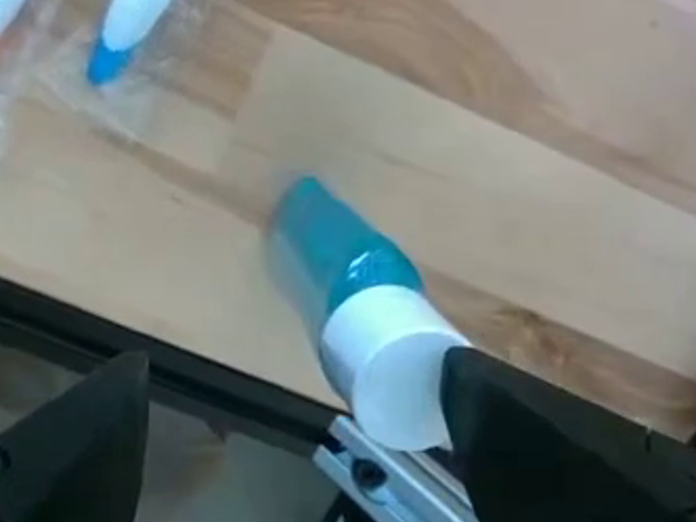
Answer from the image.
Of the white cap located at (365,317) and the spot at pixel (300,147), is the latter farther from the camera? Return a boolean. true
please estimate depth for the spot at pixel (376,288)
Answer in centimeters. 13.1cm
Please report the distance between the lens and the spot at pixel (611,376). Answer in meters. 0.238m
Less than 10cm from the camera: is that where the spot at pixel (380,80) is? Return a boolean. false
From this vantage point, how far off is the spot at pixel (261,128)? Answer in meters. 0.189m
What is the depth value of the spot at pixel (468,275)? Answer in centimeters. 21.6cm
